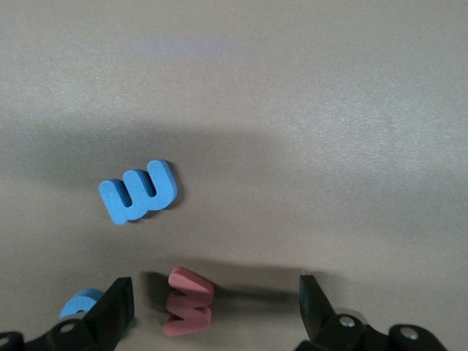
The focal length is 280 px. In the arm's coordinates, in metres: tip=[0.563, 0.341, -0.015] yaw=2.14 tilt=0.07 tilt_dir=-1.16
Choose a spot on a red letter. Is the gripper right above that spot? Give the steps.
Red letter: at (189, 301)
Going straight down, the gripper lands at: (216, 279)
Error right in the image: about -0.012 m
Error up in the image: about -0.004 m
Image right, in the arm's axes = (cos(yaw), sin(yaw)) = (cos(2.14), sin(2.14)) = (-0.539, 0.842)
Image up, in the arm's axes = (-sin(yaw), cos(yaw)) = (-0.842, -0.539)
Move = error right * image right + error up * image up = -0.012 * (-0.539, 0.842) + (-0.004) * (-0.842, -0.539) = (0.010, -0.008) m
New position = tip + move = (0.563, 0.341) + (0.010, -0.008) = (0.573, 0.333) m
Length of the move = sqrt(0.010^2 + (-0.008)^2) = 0.013 m
Lined up (within 0.02 m)? 0.013 < 0.02, so yes
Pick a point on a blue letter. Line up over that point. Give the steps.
Blue letter: at (140, 191)
Going straight down, the gripper lands at: (216, 279)
Error right in the image: about -0.035 m
Error up in the image: about 0.055 m
Image right, in the arm's axes = (cos(yaw), sin(yaw)) = (cos(2.14), sin(2.14)) = (-0.539, 0.842)
Image up, in the arm's axes = (-sin(yaw), cos(yaw)) = (-0.842, -0.539)
Move = error right * image right + error up * image up = -0.035 * (-0.539, 0.842) + 0.055 * (-0.842, -0.539) = (-0.027, -0.059) m
New position = tip + move = (0.563, 0.341) + (-0.027, -0.059) = (0.536, 0.282) m
Length of the move = sqrt((-0.027)^2 + (-0.059)^2) = 0.065 m
Lined up before the move (within 0.02 m)? 0.065 >= 0.02, so no
